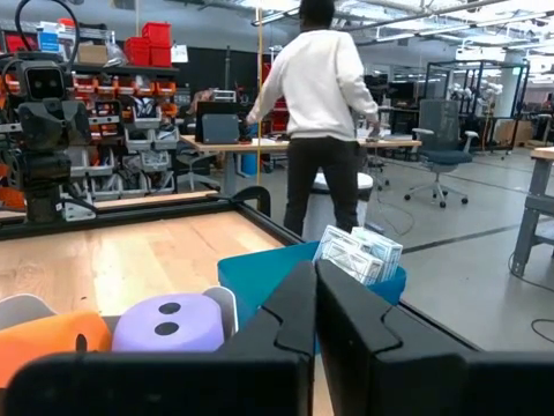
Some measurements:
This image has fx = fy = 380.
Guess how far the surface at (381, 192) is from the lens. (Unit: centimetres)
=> 427.9 centimetres
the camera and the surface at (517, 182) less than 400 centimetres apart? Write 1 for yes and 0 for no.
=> 0
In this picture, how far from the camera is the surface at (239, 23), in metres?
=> 5.064 metres
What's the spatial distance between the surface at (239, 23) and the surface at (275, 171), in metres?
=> 2.063 metres
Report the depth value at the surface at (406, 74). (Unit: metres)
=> 5.564 metres
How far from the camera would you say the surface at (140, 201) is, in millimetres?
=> 829 millimetres
